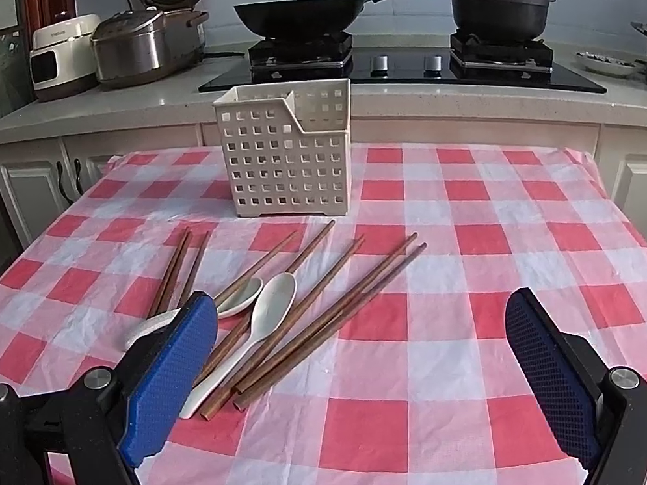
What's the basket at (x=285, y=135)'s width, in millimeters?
My estimate is 148 millimeters.

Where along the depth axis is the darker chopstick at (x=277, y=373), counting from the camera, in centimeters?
About 28 centimeters from the camera.

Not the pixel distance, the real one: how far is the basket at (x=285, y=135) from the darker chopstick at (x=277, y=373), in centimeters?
My estimate is 25 centimeters.

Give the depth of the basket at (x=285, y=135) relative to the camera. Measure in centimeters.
Close to 43 centimeters.

